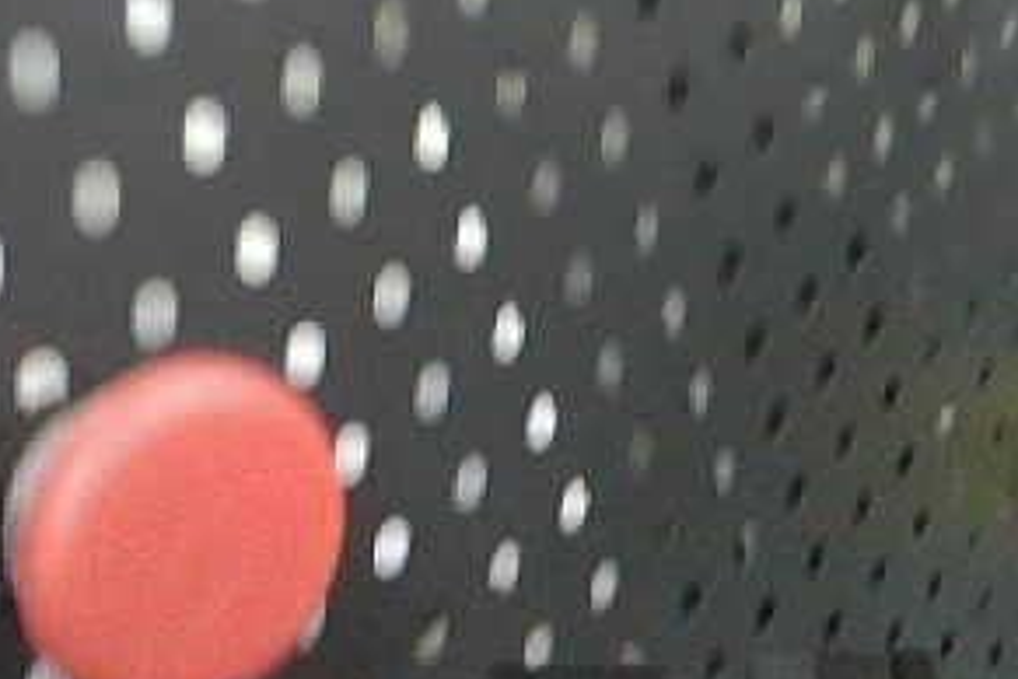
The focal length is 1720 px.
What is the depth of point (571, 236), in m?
0.263
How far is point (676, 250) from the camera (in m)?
0.281
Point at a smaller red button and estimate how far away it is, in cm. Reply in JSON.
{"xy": [169, 530], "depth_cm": 19.7}
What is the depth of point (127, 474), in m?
0.194
